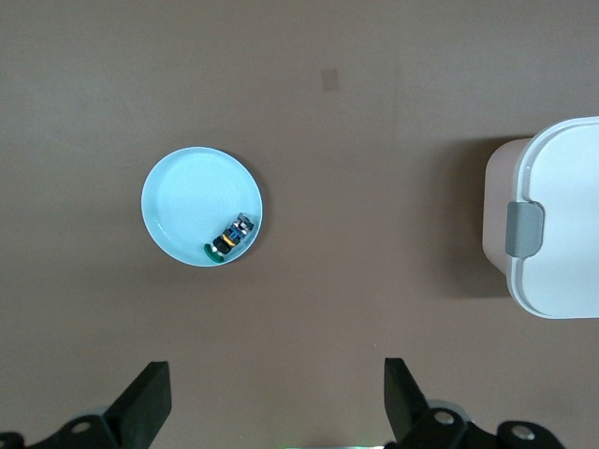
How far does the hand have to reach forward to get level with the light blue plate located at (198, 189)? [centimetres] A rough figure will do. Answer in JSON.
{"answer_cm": 41}
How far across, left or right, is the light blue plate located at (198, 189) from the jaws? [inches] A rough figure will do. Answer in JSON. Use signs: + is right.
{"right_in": -6}
